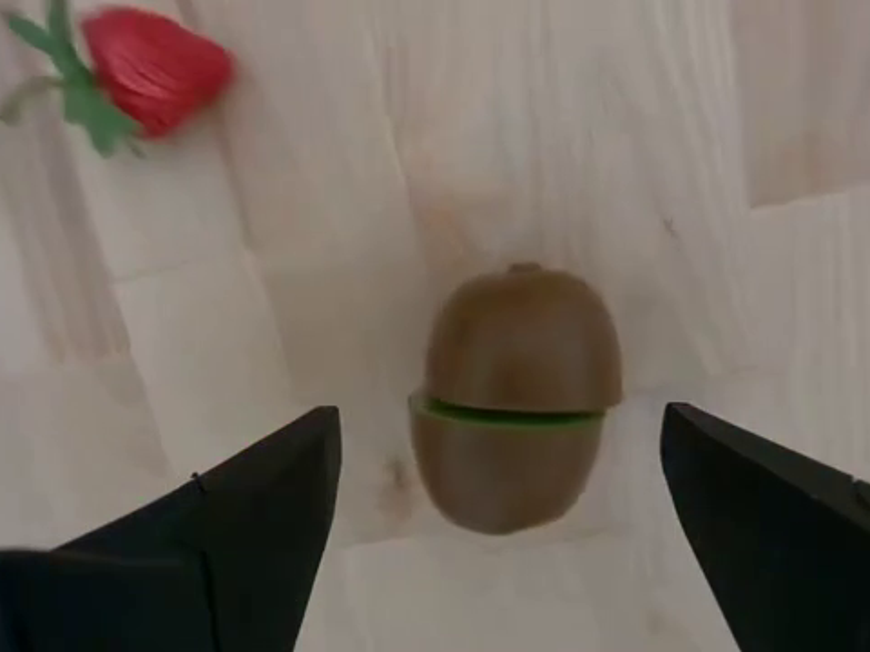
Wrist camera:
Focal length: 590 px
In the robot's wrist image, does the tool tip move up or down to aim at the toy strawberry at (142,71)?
up

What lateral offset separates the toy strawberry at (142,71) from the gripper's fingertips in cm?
left: 8.2cm

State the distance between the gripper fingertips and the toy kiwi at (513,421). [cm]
2.9cm

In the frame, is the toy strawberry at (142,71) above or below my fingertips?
above

